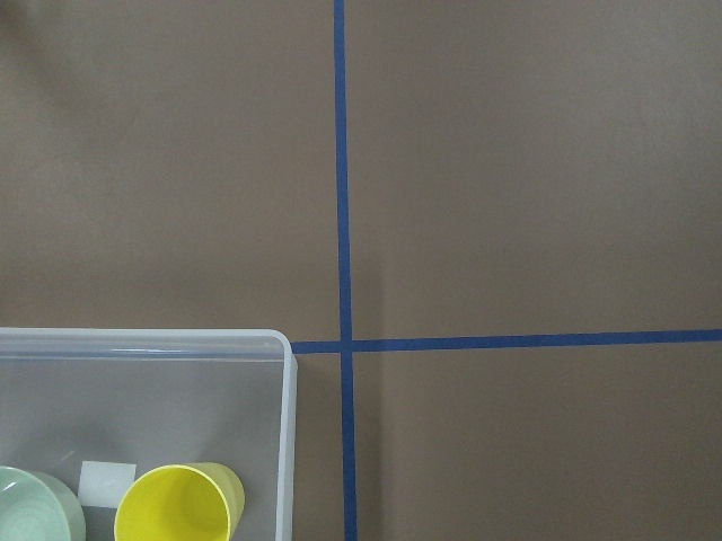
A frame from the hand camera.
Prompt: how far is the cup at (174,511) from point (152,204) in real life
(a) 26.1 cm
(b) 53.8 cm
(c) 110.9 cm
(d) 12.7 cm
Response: a

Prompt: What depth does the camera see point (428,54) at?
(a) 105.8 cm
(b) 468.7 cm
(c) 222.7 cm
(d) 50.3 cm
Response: d

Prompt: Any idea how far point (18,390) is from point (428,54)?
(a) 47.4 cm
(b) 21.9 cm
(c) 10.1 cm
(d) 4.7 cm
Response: a

